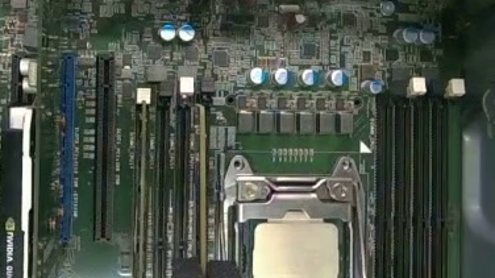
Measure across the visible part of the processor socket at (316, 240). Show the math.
Physical size ≈ 7.0 cm
Opposite edges: (228, 245), (365, 238)
Size in pixels = sqrt((365 - 228)^2 + (245 - 238)^2) = 137 px
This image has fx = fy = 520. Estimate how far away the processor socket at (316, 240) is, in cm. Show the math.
Depth = focal length * physical size / size in pixels = 520 * 7.0 / 137 = 26.6 cm
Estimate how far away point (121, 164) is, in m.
0.261
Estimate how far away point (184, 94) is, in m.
0.247
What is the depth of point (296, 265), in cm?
25.8
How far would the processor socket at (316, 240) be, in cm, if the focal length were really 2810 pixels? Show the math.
Depth = focal length * physical size / size in pixels = 2810 * 7.0 / 137 = 143.6 cm
